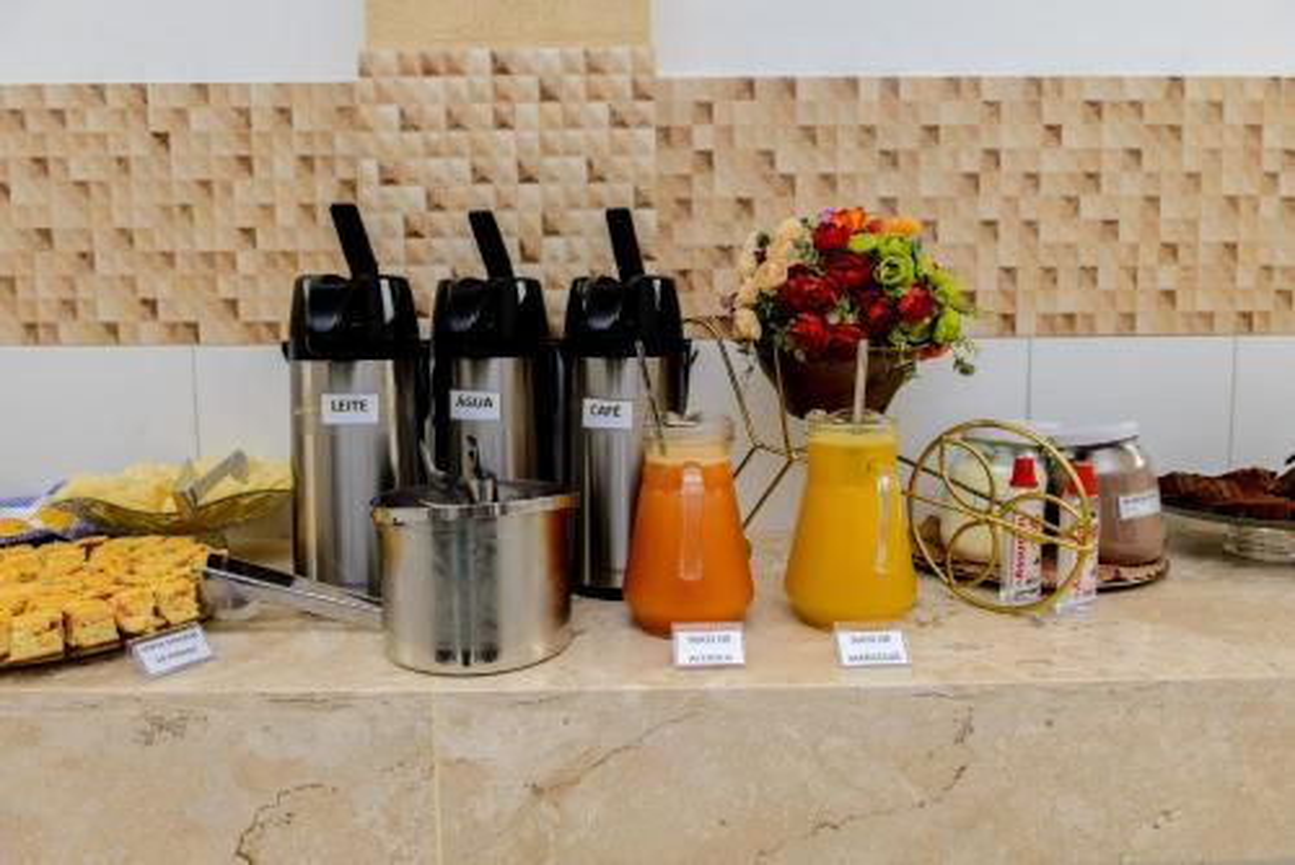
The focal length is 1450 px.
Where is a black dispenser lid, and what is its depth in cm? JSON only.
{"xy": [353, 306], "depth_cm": 160.6}
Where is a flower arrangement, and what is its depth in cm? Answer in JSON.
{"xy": [848, 291], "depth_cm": 157.8}
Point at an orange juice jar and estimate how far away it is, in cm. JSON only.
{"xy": [687, 529], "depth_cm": 146.4}
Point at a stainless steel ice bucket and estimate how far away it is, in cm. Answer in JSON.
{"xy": [475, 576], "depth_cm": 141.0}
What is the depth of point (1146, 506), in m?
1.685
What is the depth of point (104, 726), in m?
1.373
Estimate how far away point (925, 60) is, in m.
1.933
